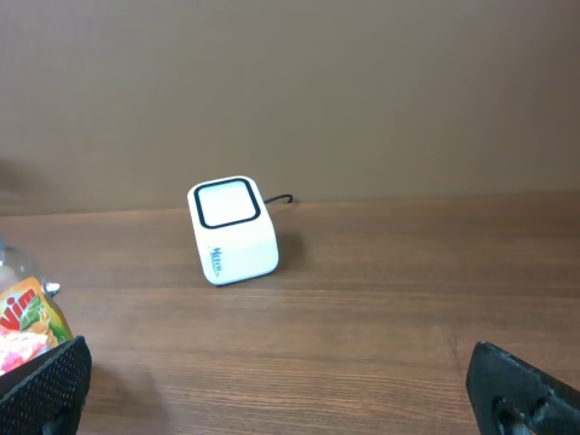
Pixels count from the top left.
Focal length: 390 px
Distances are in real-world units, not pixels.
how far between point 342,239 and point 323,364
Best guess: 21.2 centimeters.
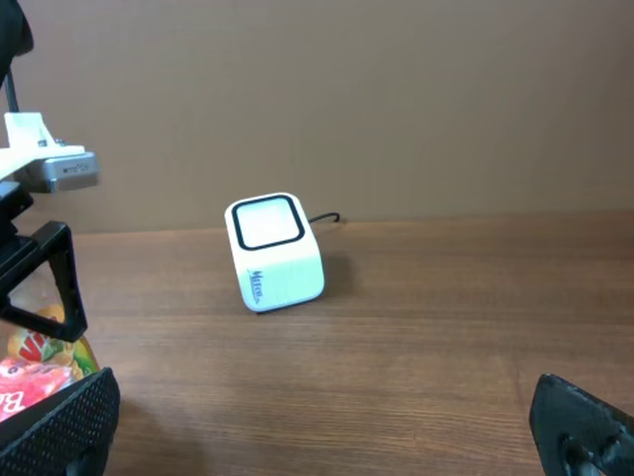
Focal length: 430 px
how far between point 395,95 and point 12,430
Best guess: 54.4 centimeters.
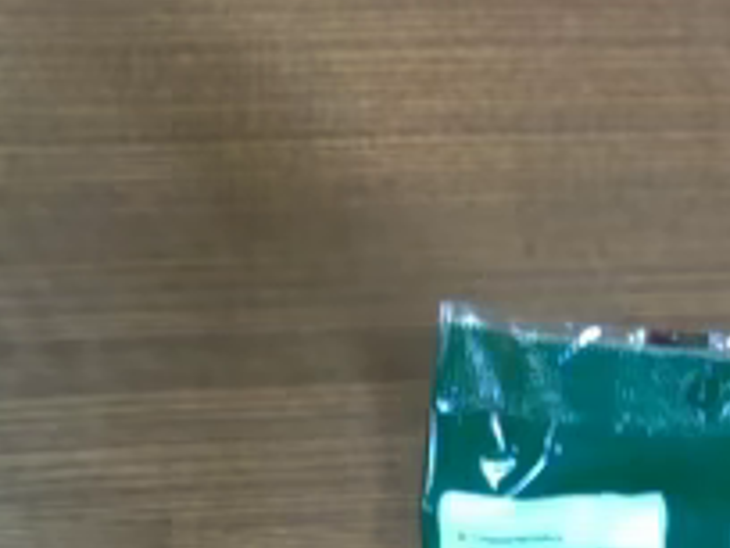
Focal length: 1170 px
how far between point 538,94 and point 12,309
Best guess: 15.3 centimeters.
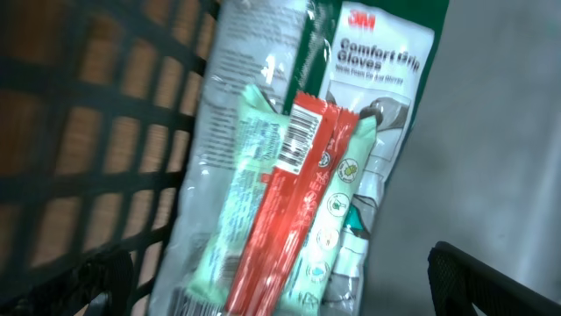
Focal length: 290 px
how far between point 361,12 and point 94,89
Best guess: 14.7 centimeters.
